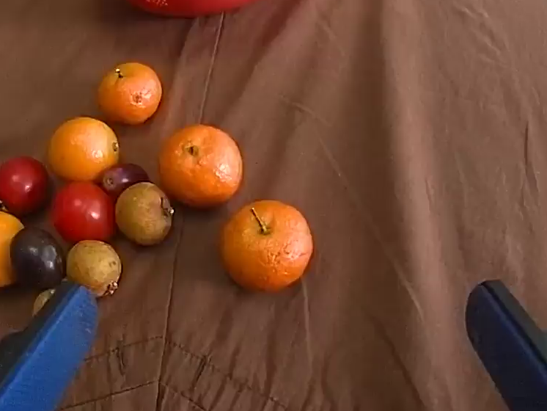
Which direction, left or right, would a camera pan that heads away from the small yellow-brown round fruit located at (93, 261)?
Answer:
Right
Would the left-right distance between the small yellow-brown round fruit located at (93, 261) and the orange fruit located at (268, 244) start shrinking if the small yellow-brown round fruit located at (93, 261) rolled toward the left of the picture?
Answer:
No
Mirror this picture across its horizontal midline: is the small red tomato located at (81, 211) now left or right of centre?
Answer:
Left
A mislabeled point sits on the small red tomato located at (81, 211) although it was supposed to mark the orange fruit located at (268, 244). Is the mistake an offset to the left or right?
Answer:
Left
